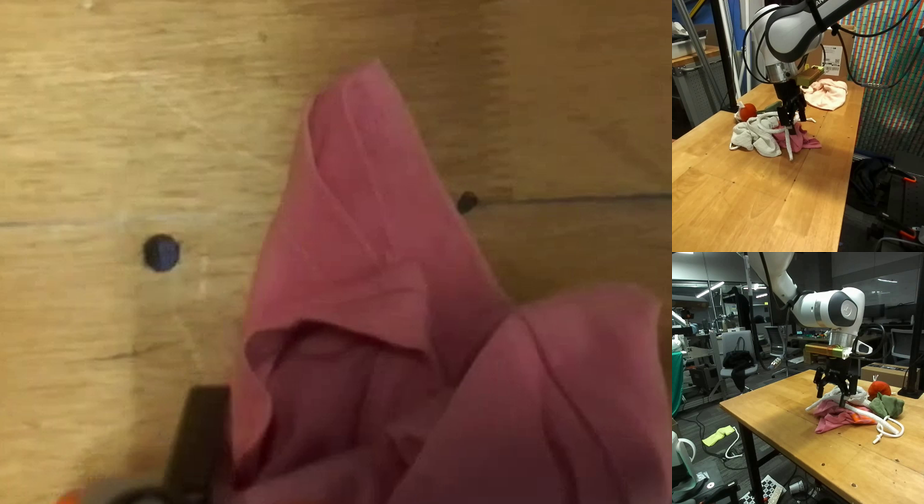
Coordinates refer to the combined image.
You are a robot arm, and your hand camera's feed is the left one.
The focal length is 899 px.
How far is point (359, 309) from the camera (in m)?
0.199
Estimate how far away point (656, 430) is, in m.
0.177
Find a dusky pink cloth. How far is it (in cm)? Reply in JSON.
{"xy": [484, 488], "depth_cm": 17.2}
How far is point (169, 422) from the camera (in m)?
0.223
